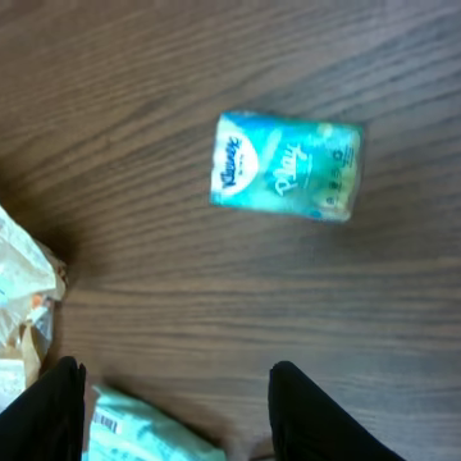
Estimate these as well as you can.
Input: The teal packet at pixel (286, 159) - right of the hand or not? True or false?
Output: True
